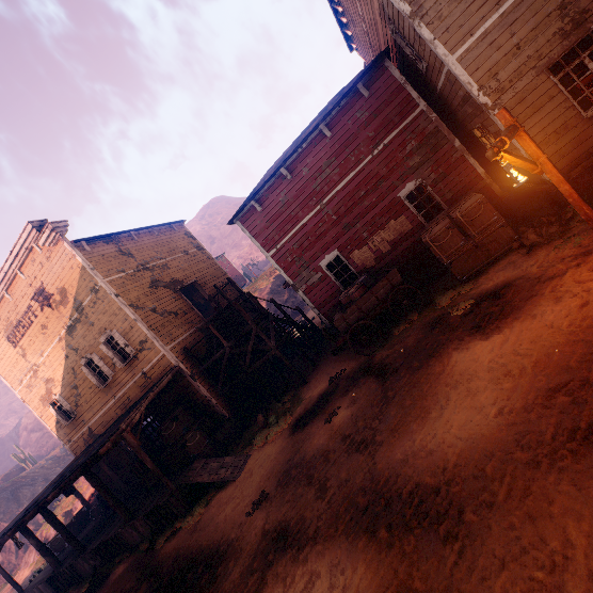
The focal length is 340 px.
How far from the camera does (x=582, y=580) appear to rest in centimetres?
301

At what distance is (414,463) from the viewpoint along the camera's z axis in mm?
5753

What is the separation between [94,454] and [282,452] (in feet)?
21.4

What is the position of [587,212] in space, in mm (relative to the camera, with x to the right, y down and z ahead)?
(5170, -1497, 5880)

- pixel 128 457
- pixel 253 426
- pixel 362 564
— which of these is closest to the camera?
pixel 362 564

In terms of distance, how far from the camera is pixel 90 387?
1726cm

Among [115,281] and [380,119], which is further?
[115,281]

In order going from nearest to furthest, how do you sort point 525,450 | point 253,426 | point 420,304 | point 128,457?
point 525,450 → point 420,304 → point 253,426 → point 128,457

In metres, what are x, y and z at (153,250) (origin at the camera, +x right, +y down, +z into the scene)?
(-7.69, -2.54, 18.46)

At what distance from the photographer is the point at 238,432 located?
15201 millimetres

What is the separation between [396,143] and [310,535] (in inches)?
450

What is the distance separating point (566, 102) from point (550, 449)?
804 centimetres

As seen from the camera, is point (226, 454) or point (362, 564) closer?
point (362, 564)

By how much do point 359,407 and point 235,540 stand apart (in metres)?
4.18

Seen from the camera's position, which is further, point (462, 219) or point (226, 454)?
point (226, 454)

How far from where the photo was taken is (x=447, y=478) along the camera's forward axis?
4.99 meters

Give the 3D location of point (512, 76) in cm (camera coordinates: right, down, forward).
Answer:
(519, -529, 783)

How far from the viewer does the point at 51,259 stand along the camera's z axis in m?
15.3

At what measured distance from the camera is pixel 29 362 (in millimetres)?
18030

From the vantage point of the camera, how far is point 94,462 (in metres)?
12.2

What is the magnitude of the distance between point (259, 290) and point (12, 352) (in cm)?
2468

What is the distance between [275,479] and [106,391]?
11.7 m

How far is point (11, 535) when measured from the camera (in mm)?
15559
